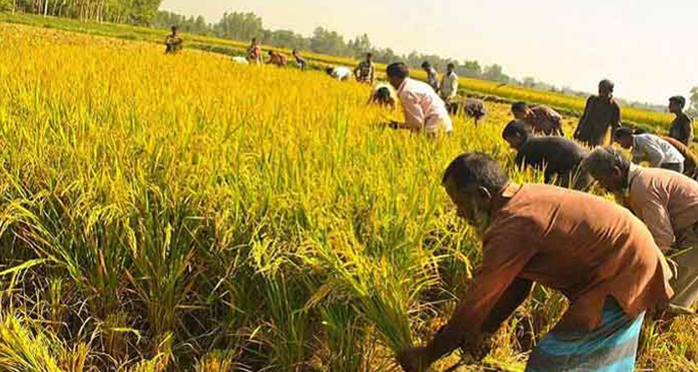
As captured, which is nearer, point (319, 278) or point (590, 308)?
point (590, 308)

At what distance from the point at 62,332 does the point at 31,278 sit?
32 cm

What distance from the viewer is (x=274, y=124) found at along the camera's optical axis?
4.20 m

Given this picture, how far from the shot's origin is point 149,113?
151 inches

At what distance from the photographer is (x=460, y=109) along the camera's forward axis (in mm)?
7141

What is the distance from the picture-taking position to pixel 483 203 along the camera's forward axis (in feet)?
5.47

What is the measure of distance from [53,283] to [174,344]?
561mm

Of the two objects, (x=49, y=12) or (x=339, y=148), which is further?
(x=49, y=12)

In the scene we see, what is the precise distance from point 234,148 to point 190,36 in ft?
160

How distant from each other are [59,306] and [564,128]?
1456 centimetres

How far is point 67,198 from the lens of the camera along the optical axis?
247 centimetres

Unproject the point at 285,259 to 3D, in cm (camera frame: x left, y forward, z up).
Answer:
(25, 208, -29)

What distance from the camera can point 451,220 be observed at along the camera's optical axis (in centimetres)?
265

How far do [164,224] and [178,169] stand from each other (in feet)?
1.20

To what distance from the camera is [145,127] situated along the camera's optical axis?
129 inches

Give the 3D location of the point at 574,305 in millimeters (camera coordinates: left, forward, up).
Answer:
(-780, 1807, -413)

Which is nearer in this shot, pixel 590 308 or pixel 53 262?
pixel 590 308

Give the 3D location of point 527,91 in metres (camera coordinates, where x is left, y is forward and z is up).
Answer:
(-12.11, 35.53, 6.46)

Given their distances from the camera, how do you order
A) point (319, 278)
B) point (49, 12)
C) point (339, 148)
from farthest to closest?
point (49, 12) > point (339, 148) > point (319, 278)

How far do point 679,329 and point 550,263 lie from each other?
2045 millimetres

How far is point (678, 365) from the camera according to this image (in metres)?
2.71

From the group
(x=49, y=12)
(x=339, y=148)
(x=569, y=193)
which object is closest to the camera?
(x=569, y=193)

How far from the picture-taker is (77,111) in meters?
3.52
